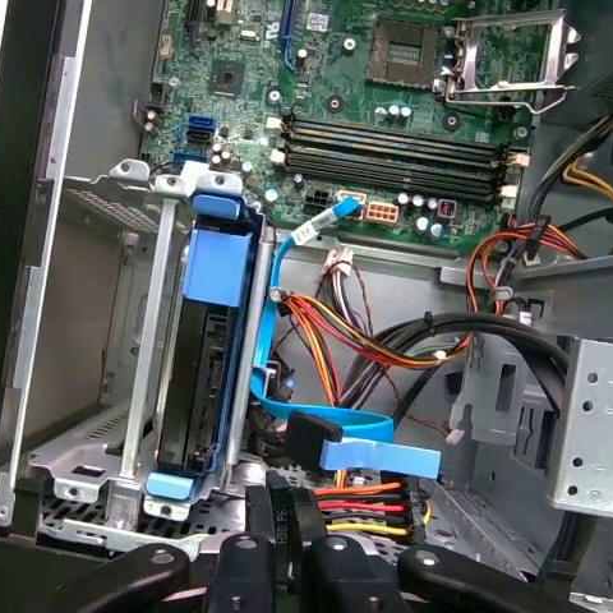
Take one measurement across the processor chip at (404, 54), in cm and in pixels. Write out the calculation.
Real size ≈ 4.1 cm
Endpoints: (371, 49), (436, 59)
Apparent size = √((436 - 371)² + (59 - 49)²) = 66 px
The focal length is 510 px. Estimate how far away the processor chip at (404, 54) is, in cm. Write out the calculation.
Distance = focal length × real size / apparent size = 510 × 4.1 / 66 = 31.7 cm
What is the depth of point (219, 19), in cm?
32.4
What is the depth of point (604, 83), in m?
0.270
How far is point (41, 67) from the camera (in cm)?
17.5
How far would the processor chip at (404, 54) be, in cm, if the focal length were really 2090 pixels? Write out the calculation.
Distance = focal length × real size / apparent size = 2090 × 4.1 / 66 = 129.8 cm
